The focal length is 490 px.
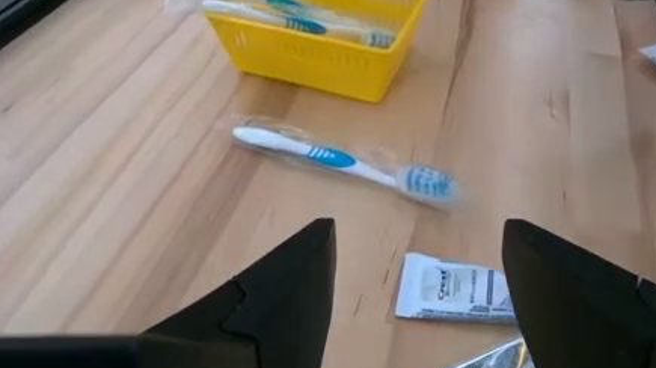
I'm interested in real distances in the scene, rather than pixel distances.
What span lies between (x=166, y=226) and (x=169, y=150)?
0.217 ft

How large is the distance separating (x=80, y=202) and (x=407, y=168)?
0.670 ft

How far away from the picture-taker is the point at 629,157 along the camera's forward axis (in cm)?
31.3

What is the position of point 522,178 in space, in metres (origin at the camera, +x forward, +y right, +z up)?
(0.307, 0.127, 0.003)

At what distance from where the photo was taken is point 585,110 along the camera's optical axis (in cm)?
34.5

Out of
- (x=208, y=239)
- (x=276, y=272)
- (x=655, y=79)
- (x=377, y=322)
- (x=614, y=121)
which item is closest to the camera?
(x=276, y=272)

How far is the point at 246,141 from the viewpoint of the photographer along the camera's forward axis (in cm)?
33.9

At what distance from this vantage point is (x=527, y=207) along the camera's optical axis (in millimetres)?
292

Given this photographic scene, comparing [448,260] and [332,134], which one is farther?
[332,134]

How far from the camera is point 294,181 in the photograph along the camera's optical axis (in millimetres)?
319

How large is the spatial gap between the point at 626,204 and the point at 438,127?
0.132 metres

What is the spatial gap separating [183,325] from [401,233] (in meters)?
0.230

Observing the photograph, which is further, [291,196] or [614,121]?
[614,121]

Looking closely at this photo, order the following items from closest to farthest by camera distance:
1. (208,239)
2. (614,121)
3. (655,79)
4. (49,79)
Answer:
(208,239) → (614,121) → (655,79) → (49,79)

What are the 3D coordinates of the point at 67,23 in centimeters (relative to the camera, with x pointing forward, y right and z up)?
(46.6, -23.9, 14.8)

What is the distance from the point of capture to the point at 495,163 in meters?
0.317

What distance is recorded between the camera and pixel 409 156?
0.327 metres

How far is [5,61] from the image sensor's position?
1.409 ft

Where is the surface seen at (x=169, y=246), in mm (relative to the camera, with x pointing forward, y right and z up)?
(293, -90, -36)

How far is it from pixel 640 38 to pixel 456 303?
0.325 m

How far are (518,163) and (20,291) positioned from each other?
0.988 ft

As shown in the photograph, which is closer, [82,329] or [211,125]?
[82,329]

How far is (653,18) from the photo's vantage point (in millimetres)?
422
